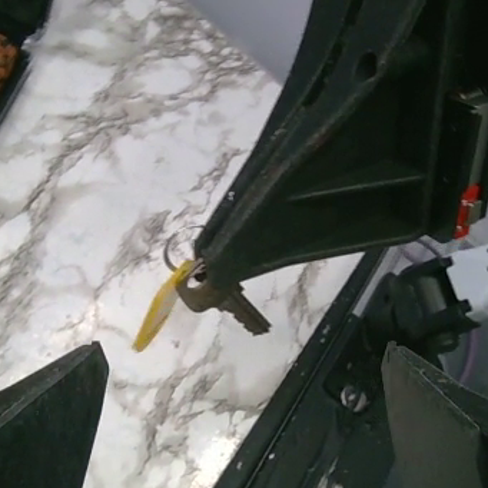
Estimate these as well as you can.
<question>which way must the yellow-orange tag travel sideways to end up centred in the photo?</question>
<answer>right</answer>
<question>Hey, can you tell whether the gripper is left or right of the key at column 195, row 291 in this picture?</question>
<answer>right</answer>
